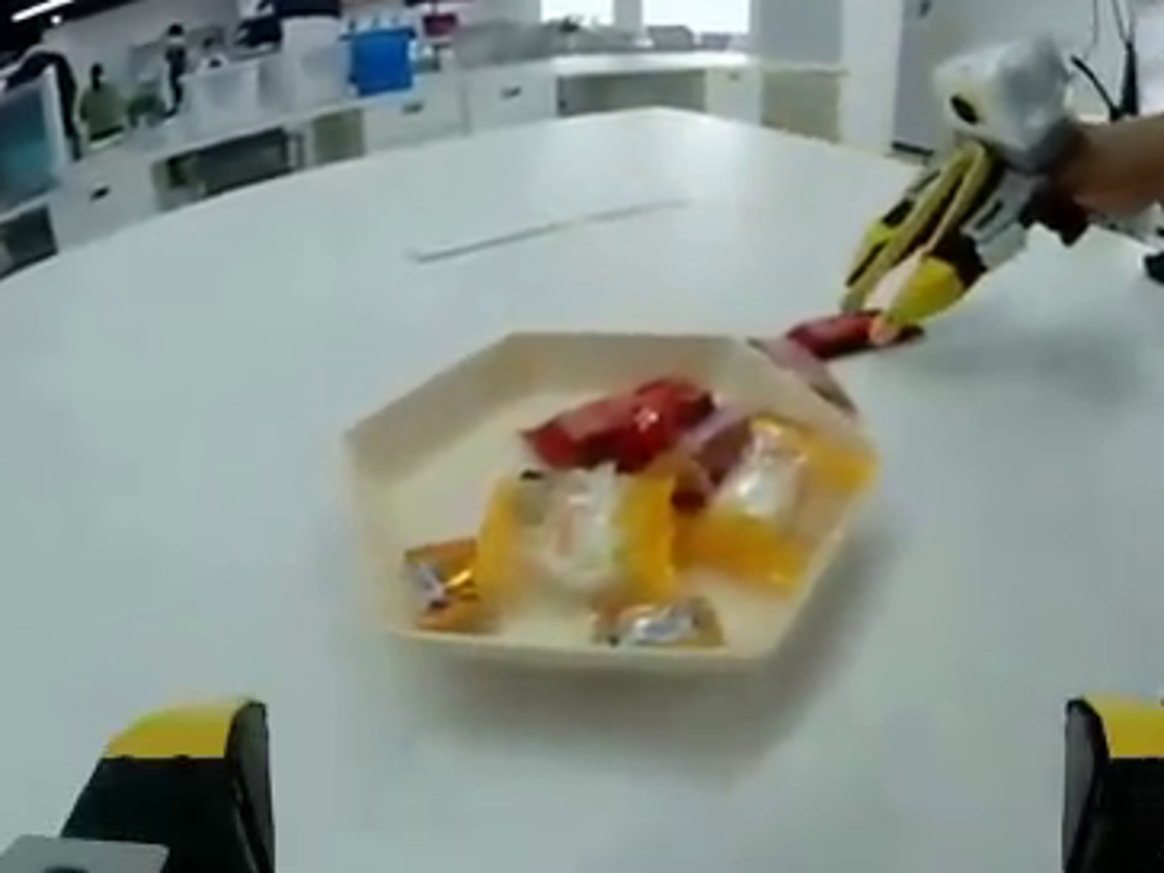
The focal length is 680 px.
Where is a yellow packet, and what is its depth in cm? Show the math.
Location: (794, 481)
Edges: (726, 477), (819, 539)
Apparent size = sqrt((819 - 726)**2 + (539 - 477)**2) = 112 px
True size ~ 4.1 cm
Distance from the camera = focal length * true size / apparent size = 680 * 4.1 / 112 = 24.9 cm
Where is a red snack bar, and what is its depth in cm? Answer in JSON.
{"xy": [628, 426], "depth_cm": 29.0}
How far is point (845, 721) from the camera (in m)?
0.19
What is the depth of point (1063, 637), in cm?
21.5
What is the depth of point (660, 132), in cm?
106.2
